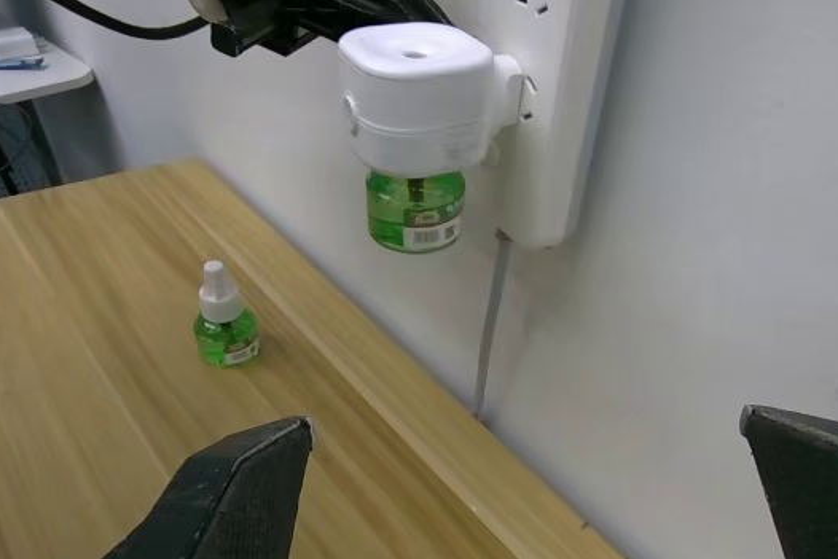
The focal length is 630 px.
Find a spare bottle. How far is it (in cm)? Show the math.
Location: (222, 322)
Edge pixels: (196, 318), (247, 307)
Apparent span = √((247 - 196)² + (318 - 307)²) = 52 px
Actual span ≈ 3.8 cm
Depth = focal length × actual span / apparent span = 630 × 3.8 / 52 = 46.0 cm
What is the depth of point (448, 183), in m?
0.24
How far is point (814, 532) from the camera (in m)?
0.08
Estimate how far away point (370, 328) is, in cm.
51.4
